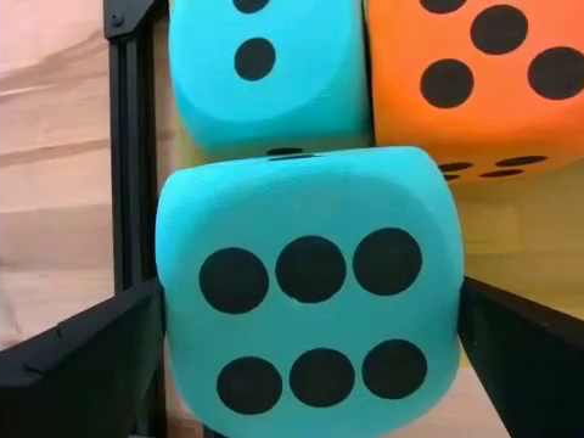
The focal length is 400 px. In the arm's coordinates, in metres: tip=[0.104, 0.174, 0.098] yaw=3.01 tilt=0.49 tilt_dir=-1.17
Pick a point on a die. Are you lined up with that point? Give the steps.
Die: at (312, 263)
Going straight down, the gripper lands at: (312, 291)
Error right in the picture ≈ 0.002 m
Error up in the picture ≈ 0.008 m
Picture right, in the arm's axes = (cos(yaw), sin(yaw)) = (cos(3.01), sin(3.01)) = (-0.991, 0.131)
Picture up, in the arm's axes = (-sin(yaw), cos(yaw)) = (-0.131, -0.991)
Move = error right × picture right + error up × picture up = 0.002 × (-0.991, 0.131) + 0.008 × (-0.131, -0.991) = (-0.003, -0.008) m
Goal = tip + move = (0.104, 0.174) + (-0.003, -0.008) = (0.101, 0.166) m
Length of the move = √((-0.003)² + (-0.008)²) = 0.009 m
Lined up (within 0.02 m)? 0.009 < 0.02, so yes
